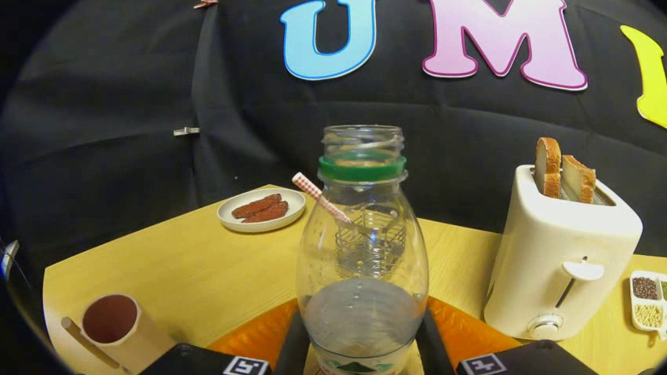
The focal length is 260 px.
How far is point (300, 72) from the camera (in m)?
0.609
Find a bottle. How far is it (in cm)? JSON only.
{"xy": [362, 256], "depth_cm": 9.0}
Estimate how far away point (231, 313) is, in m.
0.258
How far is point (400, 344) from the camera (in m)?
0.098
